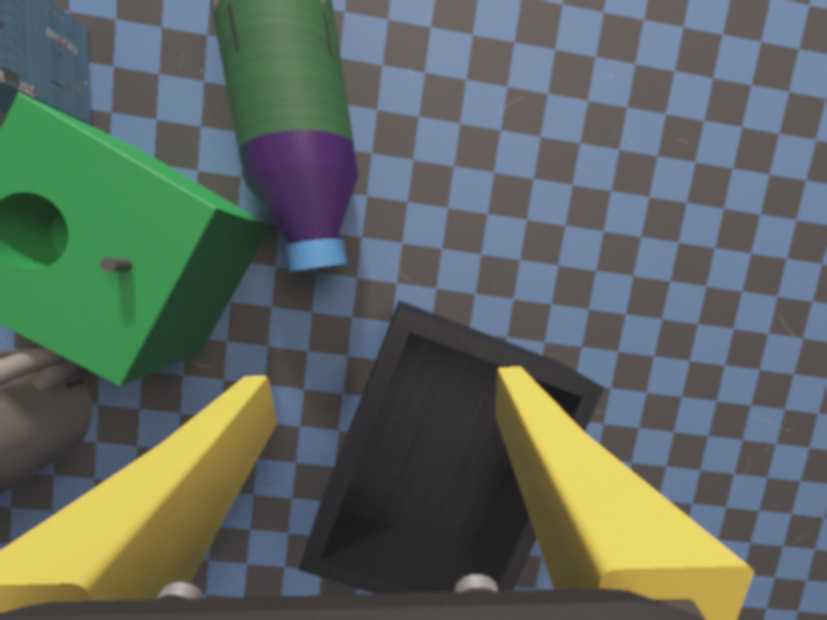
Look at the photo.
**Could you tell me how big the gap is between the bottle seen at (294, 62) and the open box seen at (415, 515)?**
3.5 cm.

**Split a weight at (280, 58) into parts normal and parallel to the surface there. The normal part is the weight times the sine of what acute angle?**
81°.

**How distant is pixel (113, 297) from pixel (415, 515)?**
20.4 cm.

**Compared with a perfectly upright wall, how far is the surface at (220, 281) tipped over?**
0°.

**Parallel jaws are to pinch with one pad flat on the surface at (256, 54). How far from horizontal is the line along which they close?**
79°.

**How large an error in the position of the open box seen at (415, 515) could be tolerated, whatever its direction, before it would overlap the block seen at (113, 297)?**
8.8 cm.

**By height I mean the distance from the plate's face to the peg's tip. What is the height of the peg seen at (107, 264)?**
0.9 cm.

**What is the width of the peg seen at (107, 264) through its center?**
0.6 cm.

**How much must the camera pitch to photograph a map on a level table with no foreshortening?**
7°.

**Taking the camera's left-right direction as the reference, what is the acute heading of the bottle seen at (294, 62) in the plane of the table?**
82°.

